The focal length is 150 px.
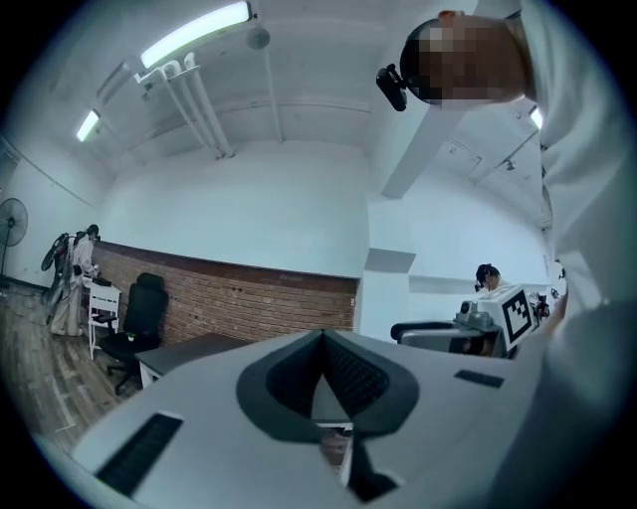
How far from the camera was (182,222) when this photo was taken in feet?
4.34

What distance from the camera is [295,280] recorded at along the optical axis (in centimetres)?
133.3

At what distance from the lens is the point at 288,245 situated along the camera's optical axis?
4.182 ft

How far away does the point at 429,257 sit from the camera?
1.25 meters

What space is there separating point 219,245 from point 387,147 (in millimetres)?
1722

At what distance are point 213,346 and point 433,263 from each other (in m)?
2.00

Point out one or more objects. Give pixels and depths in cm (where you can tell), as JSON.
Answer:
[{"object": "white shirt", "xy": [587, 200]}, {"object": "black chair", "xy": [140, 311]}, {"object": "fan", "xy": [11, 214]}, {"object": "strip light", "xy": [194, 33]}, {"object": "brick wall", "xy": [250, 299], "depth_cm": 127.4}]

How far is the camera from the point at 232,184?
145.4cm

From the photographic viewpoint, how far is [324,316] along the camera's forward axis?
1258 millimetres

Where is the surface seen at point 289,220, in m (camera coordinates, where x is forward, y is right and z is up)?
(1.339, -0.273, 0.322)

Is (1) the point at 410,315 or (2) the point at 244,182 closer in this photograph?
(1) the point at 410,315

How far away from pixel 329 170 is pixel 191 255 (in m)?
1.70

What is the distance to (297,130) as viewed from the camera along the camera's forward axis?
1540 mm

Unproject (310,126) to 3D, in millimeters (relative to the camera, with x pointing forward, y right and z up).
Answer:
(1480, -108, 1552)

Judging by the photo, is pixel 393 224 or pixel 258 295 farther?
pixel 258 295

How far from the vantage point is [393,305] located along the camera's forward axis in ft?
3.61

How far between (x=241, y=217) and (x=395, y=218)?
1.40 metres

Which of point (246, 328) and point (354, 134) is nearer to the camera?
point (246, 328)
